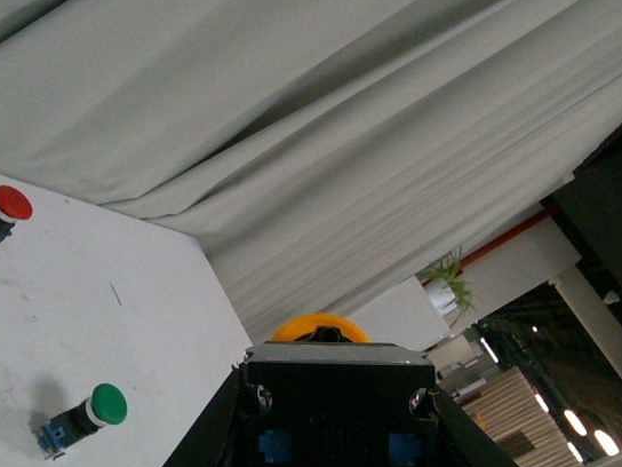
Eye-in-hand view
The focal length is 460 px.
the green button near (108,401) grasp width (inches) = 1.2
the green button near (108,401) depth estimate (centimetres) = 39.6
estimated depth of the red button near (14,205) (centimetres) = 42.8
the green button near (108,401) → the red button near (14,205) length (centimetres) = 20.6
